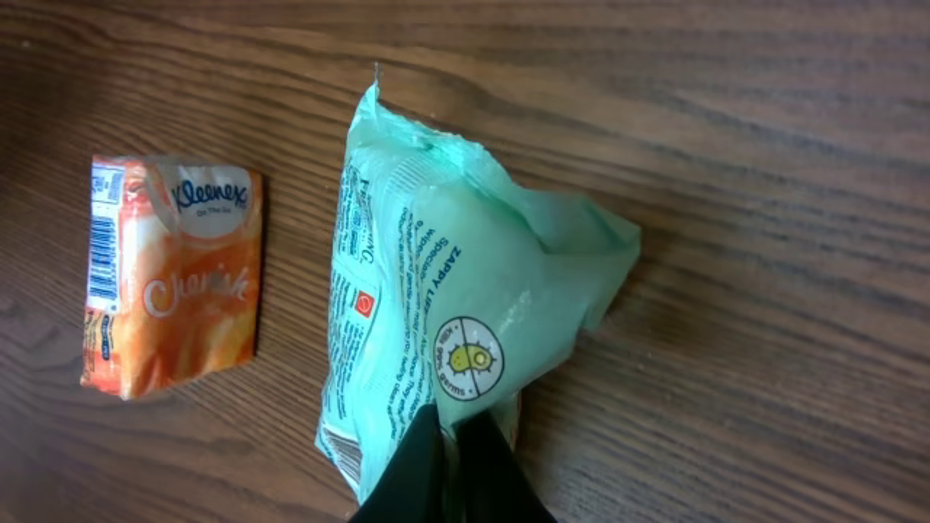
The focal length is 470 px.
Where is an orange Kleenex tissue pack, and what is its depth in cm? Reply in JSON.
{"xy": [176, 209], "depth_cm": 14.8}
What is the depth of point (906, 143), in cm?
10.8
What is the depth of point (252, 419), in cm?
19.2
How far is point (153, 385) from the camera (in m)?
0.150
